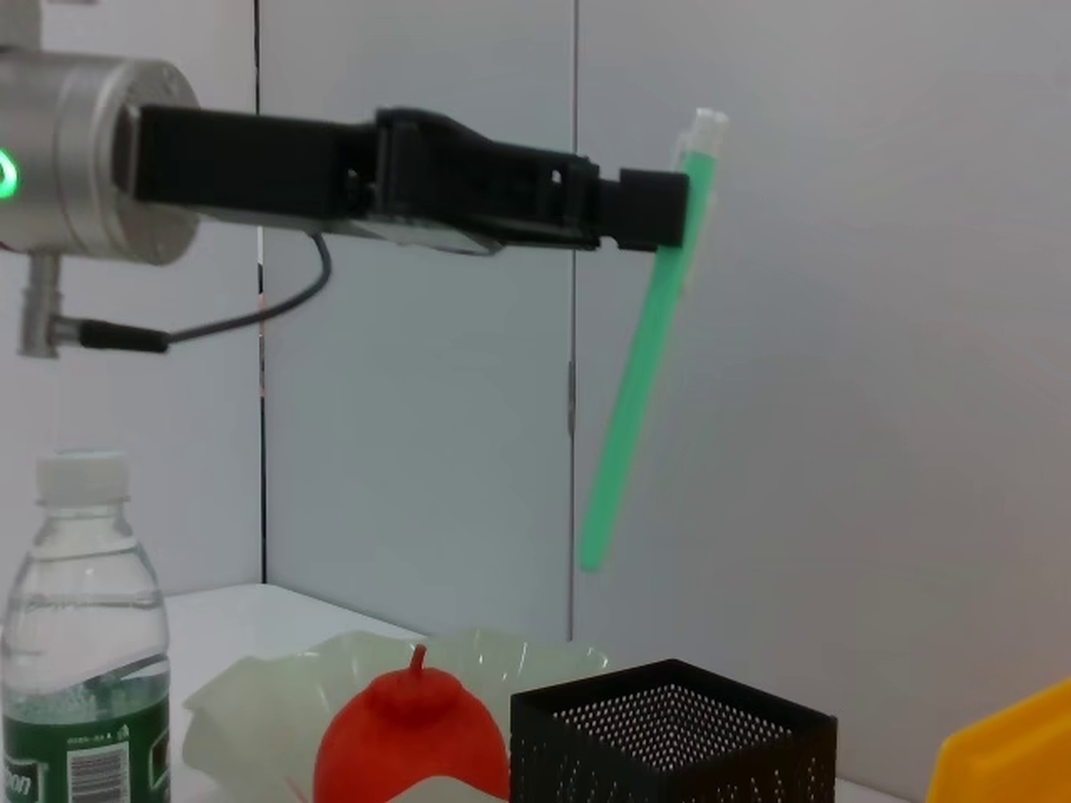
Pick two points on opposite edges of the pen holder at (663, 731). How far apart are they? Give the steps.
Actual size ≈ 9.7 cm
Edges: (511, 731), (835, 731)
Apparent size = 835 - 511 = 324 px
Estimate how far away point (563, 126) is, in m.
0.648
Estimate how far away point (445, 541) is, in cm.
75.7
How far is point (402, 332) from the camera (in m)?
0.782
